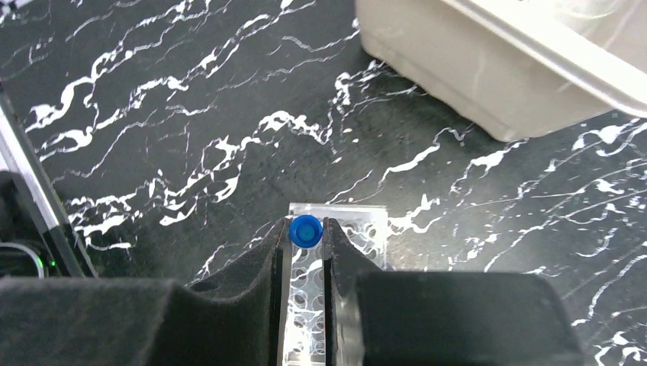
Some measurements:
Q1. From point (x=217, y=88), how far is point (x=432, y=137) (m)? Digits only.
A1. 0.204

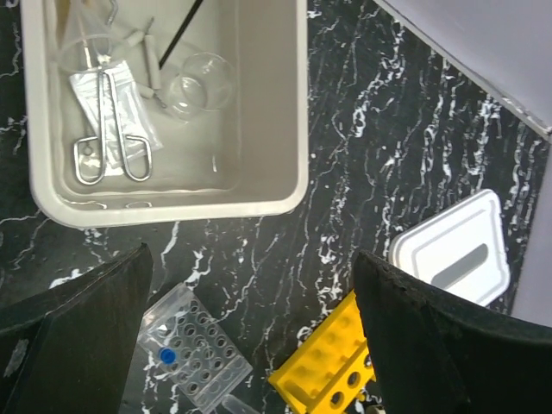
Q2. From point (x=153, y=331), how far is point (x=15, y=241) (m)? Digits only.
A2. 0.171

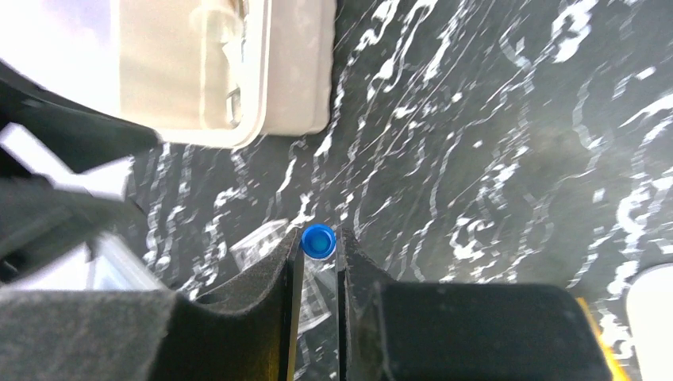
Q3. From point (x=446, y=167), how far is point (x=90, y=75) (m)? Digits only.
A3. 0.589

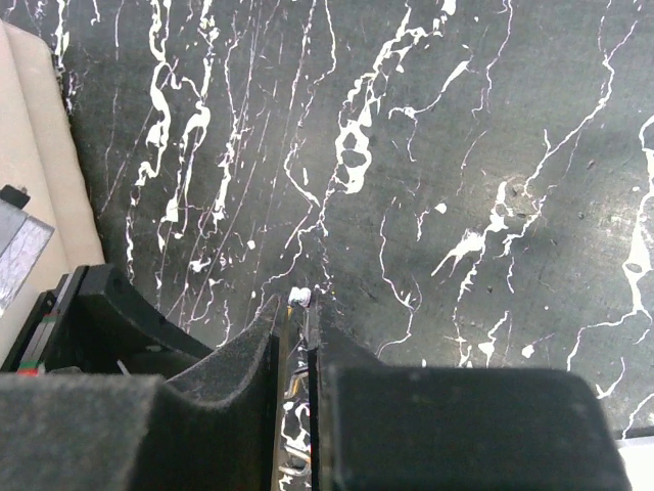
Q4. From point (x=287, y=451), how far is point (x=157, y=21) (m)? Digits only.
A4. 0.337

